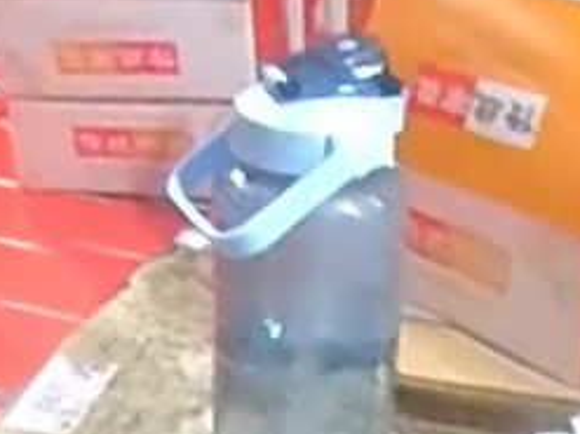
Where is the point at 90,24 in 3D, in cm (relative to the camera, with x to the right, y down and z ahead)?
(-21.4, -20.6, 145.4)

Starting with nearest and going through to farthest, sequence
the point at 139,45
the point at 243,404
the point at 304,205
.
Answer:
the point at 304,205 → the point at 243,404 → the point at 139,45

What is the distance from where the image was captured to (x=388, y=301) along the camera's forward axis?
75.8 cm

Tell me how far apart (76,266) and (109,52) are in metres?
0.25

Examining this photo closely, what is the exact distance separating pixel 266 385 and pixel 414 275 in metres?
0.22

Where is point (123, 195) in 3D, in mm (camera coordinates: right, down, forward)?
(-190, -24, 1536)

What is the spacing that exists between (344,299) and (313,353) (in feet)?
0.13

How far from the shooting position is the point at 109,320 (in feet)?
3.60

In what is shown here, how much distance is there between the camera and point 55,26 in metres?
1.47

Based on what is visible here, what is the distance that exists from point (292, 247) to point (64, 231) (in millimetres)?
843

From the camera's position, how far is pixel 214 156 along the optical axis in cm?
79.0

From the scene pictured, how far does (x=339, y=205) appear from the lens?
0.74 meters

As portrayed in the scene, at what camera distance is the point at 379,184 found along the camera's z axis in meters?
0.75

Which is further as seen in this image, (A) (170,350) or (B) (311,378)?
(A) (170,350)

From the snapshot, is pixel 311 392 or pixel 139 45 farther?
pixel 139 45

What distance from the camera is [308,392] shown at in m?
0.79

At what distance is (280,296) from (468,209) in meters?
0.22

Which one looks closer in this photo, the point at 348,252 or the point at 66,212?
the point at 348,252

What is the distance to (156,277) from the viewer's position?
3.858 ft

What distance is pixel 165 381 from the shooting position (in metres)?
1.02

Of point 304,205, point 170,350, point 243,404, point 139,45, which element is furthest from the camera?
point 139,45

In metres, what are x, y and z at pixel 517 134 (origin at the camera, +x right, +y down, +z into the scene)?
(0.160, -0.058, 0.958)

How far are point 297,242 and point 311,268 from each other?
0.02m
